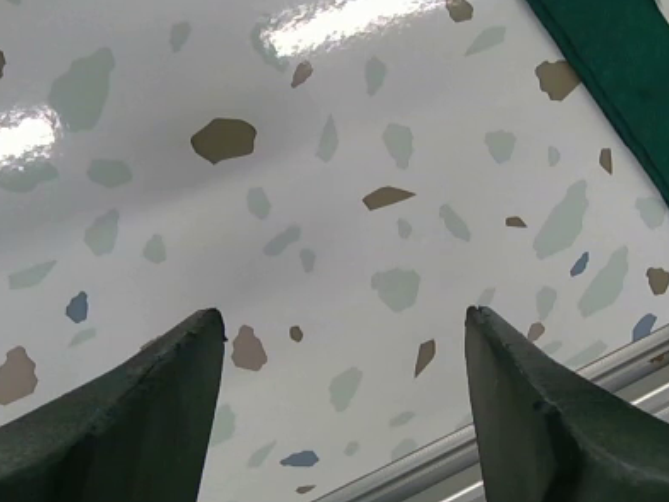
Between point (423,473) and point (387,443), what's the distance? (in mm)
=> 32
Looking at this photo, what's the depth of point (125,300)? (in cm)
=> 21.8
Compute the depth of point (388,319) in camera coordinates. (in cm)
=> 25.4
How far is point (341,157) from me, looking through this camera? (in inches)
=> 8.4
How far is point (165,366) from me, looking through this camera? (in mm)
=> 111
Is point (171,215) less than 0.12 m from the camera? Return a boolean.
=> false
